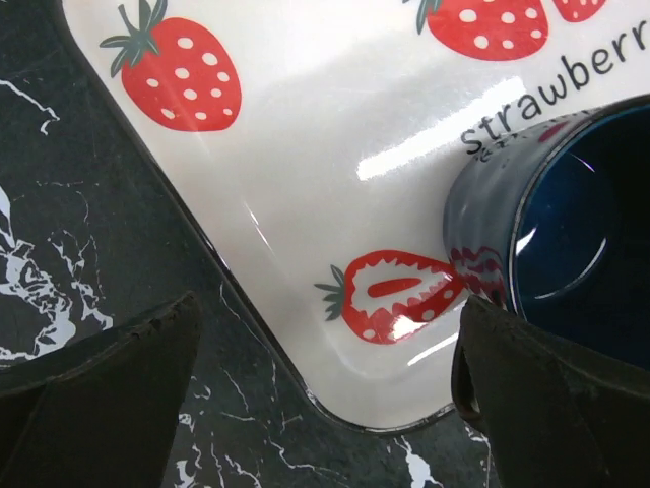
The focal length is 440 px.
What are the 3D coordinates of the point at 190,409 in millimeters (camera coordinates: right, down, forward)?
(-68, 83, 221)

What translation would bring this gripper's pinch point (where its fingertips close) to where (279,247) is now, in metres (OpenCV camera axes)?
(-0.022, -0.018, 0.054)

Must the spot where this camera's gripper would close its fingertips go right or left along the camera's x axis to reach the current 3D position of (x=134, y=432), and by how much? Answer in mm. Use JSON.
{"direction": "left", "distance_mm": 45}

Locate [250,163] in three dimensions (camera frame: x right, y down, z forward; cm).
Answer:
(-3.3, -3.6, 19.8)

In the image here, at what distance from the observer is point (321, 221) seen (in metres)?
0.202

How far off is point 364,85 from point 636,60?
0.403 feet

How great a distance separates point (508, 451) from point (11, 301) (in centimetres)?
22.3

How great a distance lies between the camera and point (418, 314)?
0.209 m

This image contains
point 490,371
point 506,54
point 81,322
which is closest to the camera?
point 490,371

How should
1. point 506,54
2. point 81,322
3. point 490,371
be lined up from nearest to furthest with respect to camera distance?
point 490,371
point 506,54
point 81,322

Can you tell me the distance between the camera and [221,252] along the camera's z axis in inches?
7.89

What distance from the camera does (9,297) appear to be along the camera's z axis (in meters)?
0.211

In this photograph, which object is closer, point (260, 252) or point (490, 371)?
point (490, 371)

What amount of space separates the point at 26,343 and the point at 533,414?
0.744ft

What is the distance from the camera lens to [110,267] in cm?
20.9

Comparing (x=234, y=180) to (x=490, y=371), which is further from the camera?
(x=234, y=180)

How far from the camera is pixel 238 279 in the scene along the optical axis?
200 mm

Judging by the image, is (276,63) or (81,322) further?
(81,322)

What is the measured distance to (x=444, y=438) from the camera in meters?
0.225

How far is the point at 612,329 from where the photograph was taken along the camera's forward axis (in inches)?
6.45

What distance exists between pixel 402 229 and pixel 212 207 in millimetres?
87

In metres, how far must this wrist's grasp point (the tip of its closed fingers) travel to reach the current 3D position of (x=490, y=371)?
0.056

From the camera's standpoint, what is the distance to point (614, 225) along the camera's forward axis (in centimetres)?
19.2

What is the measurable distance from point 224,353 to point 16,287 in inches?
4.07

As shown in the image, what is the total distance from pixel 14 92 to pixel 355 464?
24.0 centimetres

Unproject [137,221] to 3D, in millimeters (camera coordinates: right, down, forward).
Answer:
(-87, -11, 205)

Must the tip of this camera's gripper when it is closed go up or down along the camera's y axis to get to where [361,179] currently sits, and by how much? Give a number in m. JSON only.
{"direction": "up", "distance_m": 0.048}
